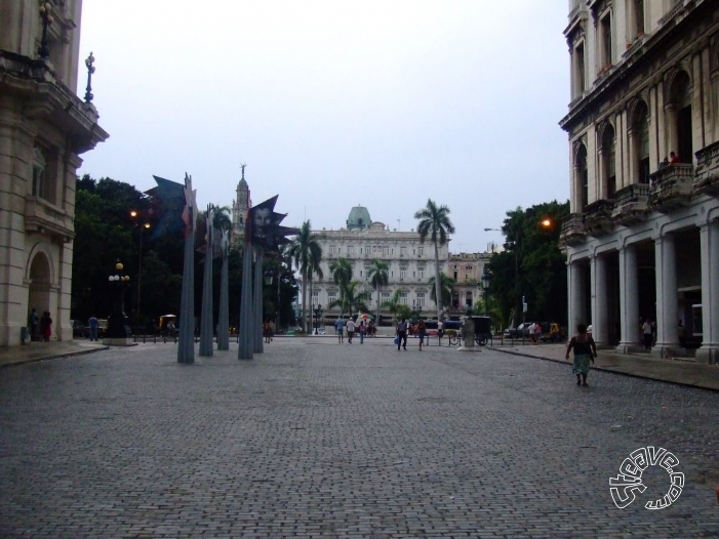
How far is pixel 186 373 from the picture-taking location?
19.5 m

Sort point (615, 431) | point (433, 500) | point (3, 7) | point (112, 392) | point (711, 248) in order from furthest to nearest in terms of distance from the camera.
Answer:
point (3, 7) > point (711, 248) > point (112, 392) > point (615, 431) > point (433, 500)

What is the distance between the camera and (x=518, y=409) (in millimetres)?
12572

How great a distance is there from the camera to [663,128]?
2818 cm

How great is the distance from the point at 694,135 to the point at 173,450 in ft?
75.1

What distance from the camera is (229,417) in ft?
36.3

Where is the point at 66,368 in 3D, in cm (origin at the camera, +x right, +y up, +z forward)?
(-797, -269, 2064)

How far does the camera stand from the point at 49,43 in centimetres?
3437

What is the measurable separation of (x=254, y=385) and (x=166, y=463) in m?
8.49

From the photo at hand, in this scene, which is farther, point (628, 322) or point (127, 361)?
point (628, 322)

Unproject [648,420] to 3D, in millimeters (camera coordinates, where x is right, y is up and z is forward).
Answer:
(4321, -2260, 11347)

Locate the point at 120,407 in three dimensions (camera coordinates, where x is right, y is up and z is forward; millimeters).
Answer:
(-3816, -2203, 12122)

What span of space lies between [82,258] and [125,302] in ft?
44.1

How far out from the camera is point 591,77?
35977 mm

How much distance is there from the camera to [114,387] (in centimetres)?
1534

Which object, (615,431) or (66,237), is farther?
(66,237)

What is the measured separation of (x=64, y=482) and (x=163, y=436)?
8.29 feet

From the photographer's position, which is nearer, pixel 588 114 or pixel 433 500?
pixel 433 500

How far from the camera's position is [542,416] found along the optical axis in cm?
1170

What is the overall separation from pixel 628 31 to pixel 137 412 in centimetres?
2734

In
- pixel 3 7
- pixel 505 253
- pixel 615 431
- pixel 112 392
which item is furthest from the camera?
pixel 505 253

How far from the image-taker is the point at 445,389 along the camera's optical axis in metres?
15.9

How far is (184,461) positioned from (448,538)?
11.5 feet
